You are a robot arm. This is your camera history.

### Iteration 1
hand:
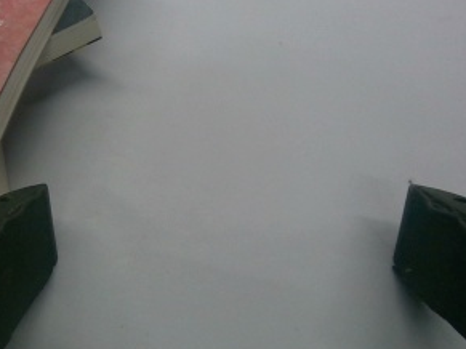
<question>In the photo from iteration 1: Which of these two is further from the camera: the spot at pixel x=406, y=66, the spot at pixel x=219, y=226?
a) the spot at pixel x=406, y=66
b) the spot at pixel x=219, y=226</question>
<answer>a</answer>

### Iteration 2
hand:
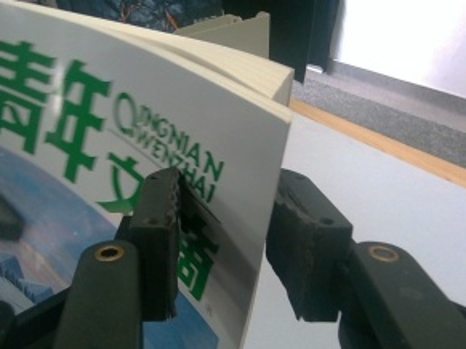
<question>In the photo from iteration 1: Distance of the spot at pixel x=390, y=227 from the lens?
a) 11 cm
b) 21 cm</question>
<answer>a</answer>
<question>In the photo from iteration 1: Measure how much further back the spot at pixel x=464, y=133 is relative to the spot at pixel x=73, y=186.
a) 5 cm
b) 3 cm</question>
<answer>b</answer>
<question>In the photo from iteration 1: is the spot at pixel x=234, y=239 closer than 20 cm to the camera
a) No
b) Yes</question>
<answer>b</answer>
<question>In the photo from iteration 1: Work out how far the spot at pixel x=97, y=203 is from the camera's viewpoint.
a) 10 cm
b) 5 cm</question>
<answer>a</answer>
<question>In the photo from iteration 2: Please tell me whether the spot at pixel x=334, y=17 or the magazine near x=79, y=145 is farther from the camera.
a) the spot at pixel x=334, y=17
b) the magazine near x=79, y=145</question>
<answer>a</answer>
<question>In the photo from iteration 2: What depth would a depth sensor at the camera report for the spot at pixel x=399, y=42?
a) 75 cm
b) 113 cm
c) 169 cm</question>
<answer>c</answer>
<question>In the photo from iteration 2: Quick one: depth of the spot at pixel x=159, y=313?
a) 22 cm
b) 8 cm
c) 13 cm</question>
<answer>b</answer>
